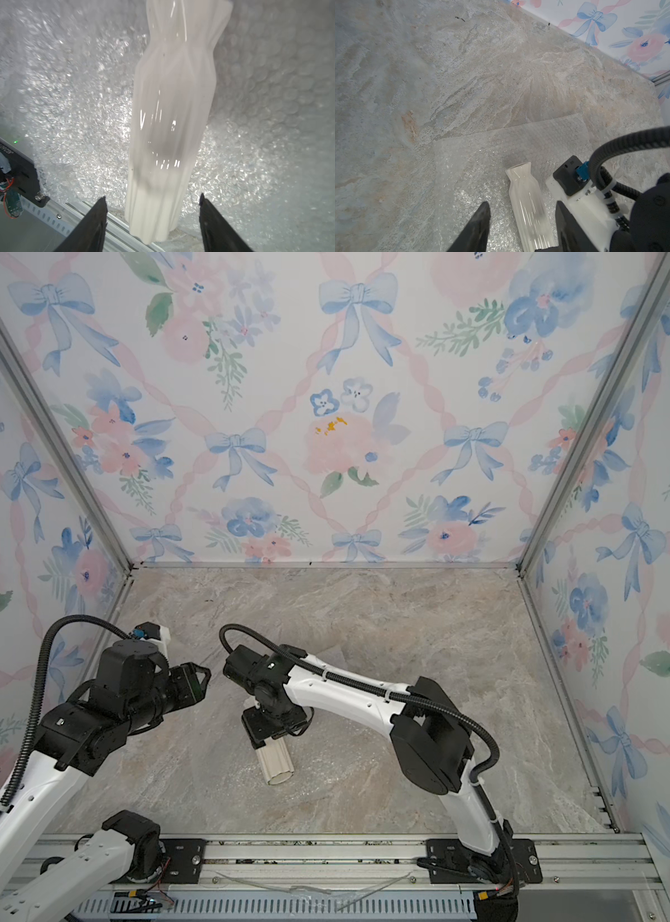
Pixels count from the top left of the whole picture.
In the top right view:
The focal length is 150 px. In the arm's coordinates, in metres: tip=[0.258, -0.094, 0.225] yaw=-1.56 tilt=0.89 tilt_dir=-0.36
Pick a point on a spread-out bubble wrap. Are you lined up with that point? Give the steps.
Spread-out bubble wrap: pixel (475, 153)
Going straight down, the gripper lands at: (476, 187)
Offset right in the image ≈ -0.009 m
Offset up in the image ≈ 0.060 m
Image right, in the arm's axes = (cos(yaw), sin(yaw)) = (cos(-1.56), sin(-1.56)) = (0.011, -1.000)
Image up, in the arm's axes = (-sin(yaw), cos(yaw)) = (1.000, 0.011)
Move = offset right × image right + offset up × image up = -0.009 × (0.011, -1.000) + 0.060 × (1.000, 0.011) = (0.060, 0.010) m
New position = tip + move = (0.258, -0.094) + (0.060, 0.010) = (0.318, -0.084) m
Length of the move = √(0.060² + 0.010²) = 0.061 m
Lined up (within 0.02 m)? 0.061 ≥ 0.02, so no
